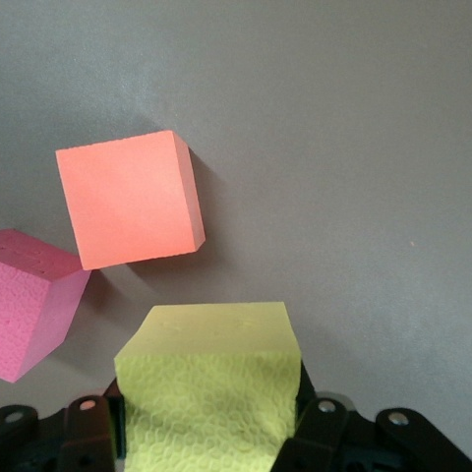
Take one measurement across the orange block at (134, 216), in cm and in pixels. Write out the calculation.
Physical size ≈ 6.1 cm
Edge pixels: (120, 139), (142, 260)
Size in pixels = √((142 − 120)² + (260 − 139)²) = 123 px
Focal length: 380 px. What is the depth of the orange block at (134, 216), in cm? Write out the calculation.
Depth = focal length × physical size / size in pixels = 380 × 6.1 / 123 = 18.8 cm
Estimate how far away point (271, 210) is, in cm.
25.0
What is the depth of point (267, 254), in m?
0.25
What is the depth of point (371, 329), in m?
0.26
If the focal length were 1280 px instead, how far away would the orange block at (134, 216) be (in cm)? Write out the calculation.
Depth = focal length × physical size / size in pixels = 1280 × 6.1 / 123 = 63.5 cm
